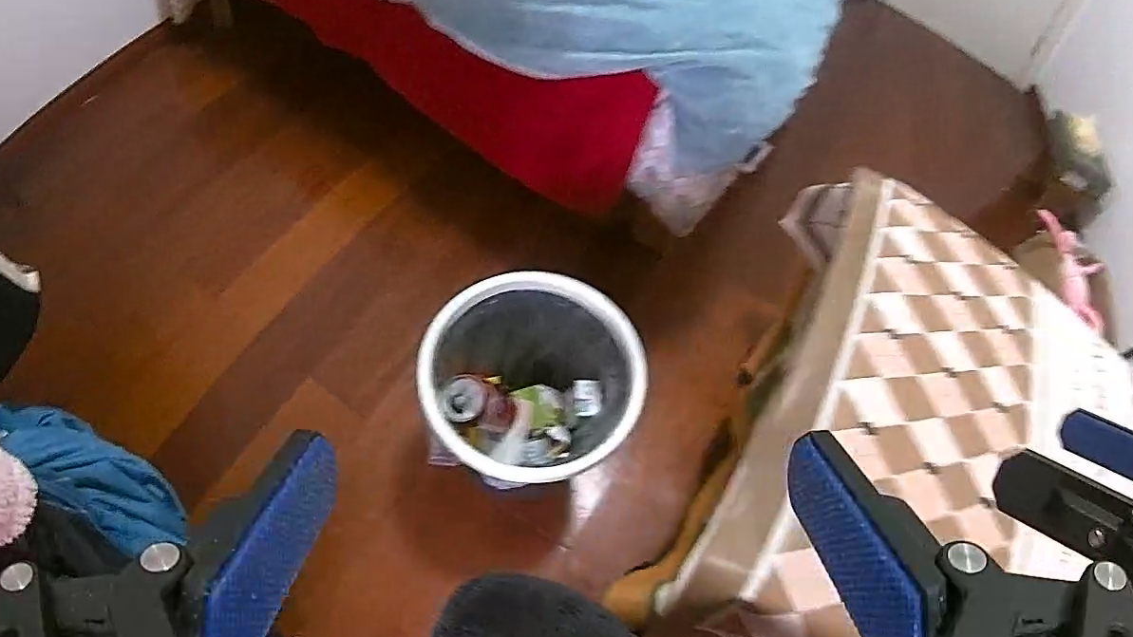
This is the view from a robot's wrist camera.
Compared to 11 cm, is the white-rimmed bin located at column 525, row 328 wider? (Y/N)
Y
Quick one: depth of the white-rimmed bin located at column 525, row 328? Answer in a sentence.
The distance from the camera to the white-rimmed bin located at column 525, row 328 is 743 mm.
